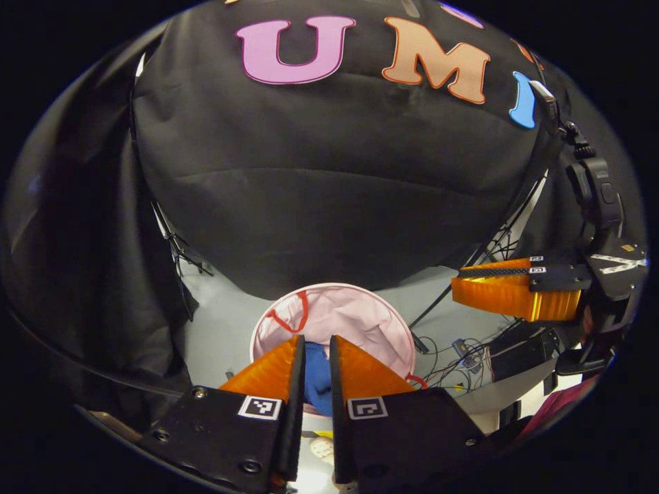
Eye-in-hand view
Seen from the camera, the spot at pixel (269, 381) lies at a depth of 8.6 centimetres.
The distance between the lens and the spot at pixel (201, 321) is 58.7 centimetres.
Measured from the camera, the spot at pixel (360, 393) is 7.7 centimetres away.
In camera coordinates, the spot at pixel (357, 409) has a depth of 5.9 centimetres.
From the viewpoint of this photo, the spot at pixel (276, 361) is 10.8 centimetres away.
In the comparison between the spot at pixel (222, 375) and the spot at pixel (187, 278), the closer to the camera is the spot at pixel (222, 375).
